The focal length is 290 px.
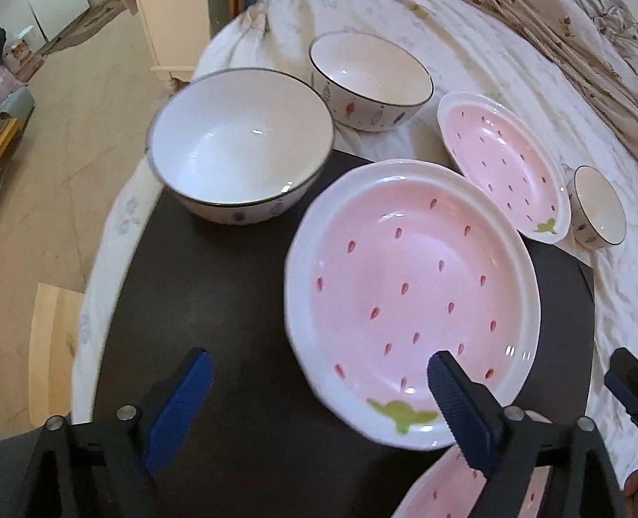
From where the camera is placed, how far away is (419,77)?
0.727 ft

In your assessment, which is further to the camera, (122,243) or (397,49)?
(397,49)

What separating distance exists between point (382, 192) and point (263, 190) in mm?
83

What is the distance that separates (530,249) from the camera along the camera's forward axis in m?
0.24

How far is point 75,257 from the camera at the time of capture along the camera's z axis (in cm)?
58.7

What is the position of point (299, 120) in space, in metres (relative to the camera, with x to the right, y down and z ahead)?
(-0.013, -0.093, 0.179)

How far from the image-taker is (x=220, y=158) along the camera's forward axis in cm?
19.0

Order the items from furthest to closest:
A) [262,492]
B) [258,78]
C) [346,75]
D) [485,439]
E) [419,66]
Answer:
[346,75]
[419,66]
[258,78]
[262,492]
[485,439]

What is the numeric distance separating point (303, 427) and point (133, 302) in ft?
0.47

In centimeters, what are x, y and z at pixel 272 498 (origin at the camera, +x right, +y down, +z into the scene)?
(-3.2, 16.1, 14.4)

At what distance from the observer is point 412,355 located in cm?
18.2

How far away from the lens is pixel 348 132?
0.24m

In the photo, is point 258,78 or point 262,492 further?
point 258,78

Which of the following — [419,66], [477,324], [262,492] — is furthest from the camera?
[419,66]

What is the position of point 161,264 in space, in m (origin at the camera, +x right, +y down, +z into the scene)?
(-0.109, 0.003, 0.180)

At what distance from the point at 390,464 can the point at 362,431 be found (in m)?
0.06

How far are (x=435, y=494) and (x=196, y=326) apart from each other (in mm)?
213

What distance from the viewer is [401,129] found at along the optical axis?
253mm

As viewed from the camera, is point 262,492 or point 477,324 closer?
point 262,492

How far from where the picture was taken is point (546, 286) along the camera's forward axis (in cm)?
23.1

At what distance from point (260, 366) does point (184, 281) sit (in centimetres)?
7.6

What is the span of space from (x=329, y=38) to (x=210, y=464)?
35.6 centimetres

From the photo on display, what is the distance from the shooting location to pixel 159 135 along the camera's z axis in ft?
0.48
